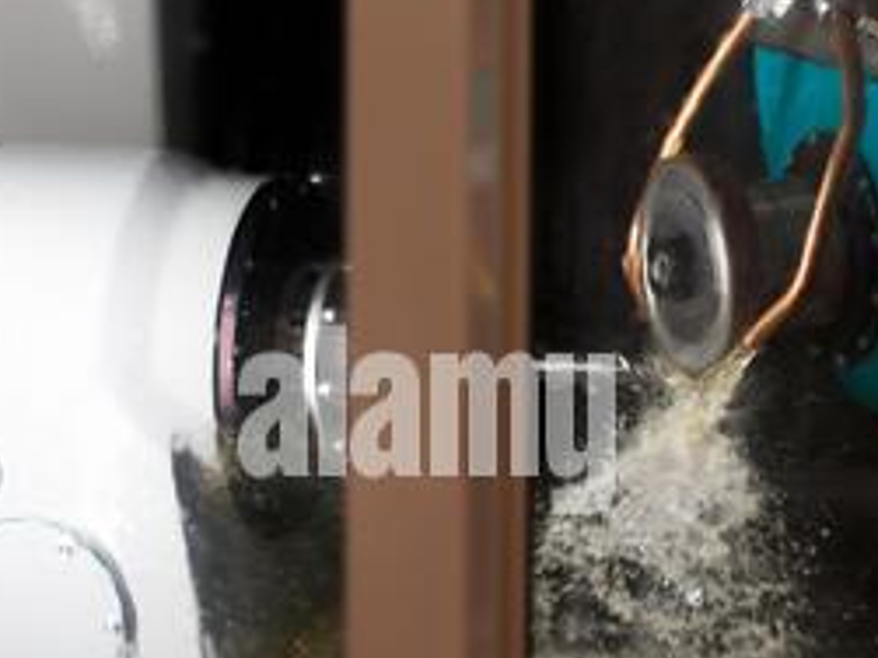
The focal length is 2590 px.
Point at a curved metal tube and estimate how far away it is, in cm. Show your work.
Position in the image: (827, 187)
Endpoints: (739, 348), (834, 12)
Apparent span = √((834 - 739)² + (348 - 12)²) = 349 px
Real span ≈ 16.0 cm
Depth = focal length × real span / apparent span = 2590 × 16.0 / 349 = 118.7 cm
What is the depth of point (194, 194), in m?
1.245
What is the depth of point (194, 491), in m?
1.243
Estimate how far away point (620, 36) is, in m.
1.207
